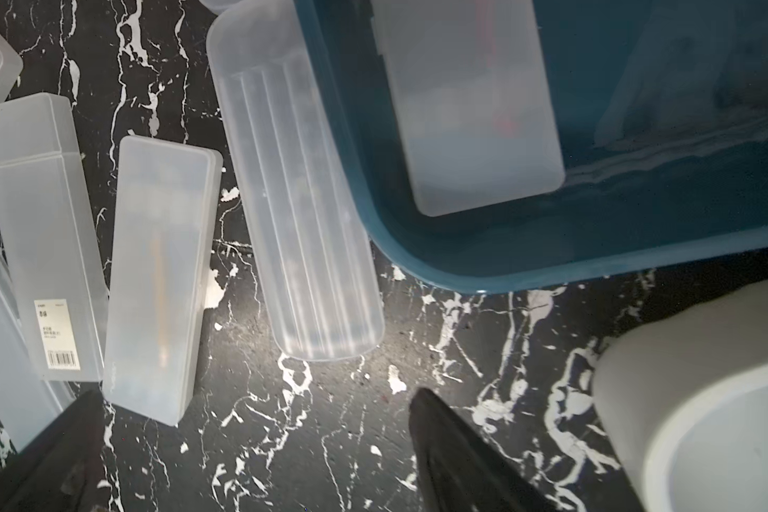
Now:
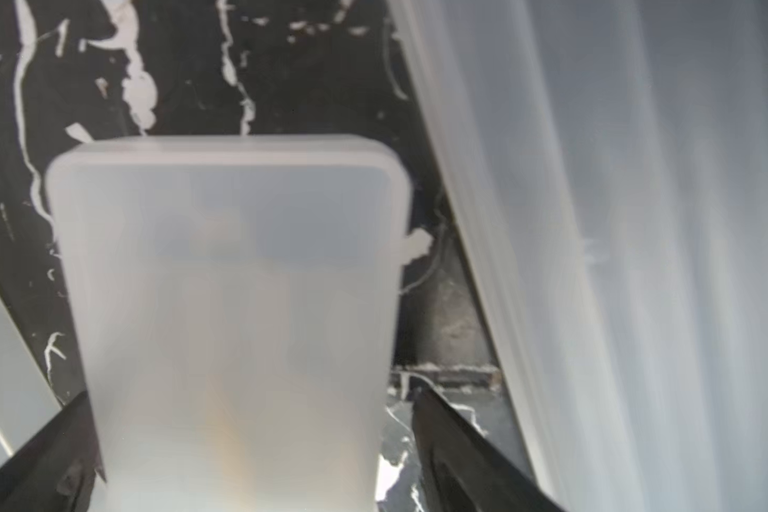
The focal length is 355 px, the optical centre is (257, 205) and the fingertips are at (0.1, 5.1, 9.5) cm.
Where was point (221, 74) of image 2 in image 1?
[180, 123]
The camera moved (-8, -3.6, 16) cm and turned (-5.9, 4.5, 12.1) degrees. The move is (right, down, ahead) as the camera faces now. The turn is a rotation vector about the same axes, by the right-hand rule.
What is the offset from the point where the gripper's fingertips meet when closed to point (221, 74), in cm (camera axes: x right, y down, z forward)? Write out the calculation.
Same point in image 1: (180, 123)
Lens distortion: small
Without the rotation = (180, 123) rotated by (5.9, -4.5, -12.1) degrees = (127, 103)
Shift in x = 127 − 221 = -94 px
Pixels from centre = 127 − 257 = -130 px
Depth = (focal length × move right − pixels from centre × move ahead) ÷ shift = (355 × (-8) − (-130) × 16) ÷ (-94) = (-2840 − (-2080)) ÷ (-94) = -760 ÷ (-94) = 8.1 cm
Right of the camera ≈ -0.8 cm
Down from the camera ≈ -2.8 cm
From the fingertips = (right, down, depth) − fingertips = (-0.8, -2.8, 8.1) − (0.1, 5.1, 9.5) = (-0.9, -7.9, -1.4) cm
Would the fingertips close on that exact spot? no
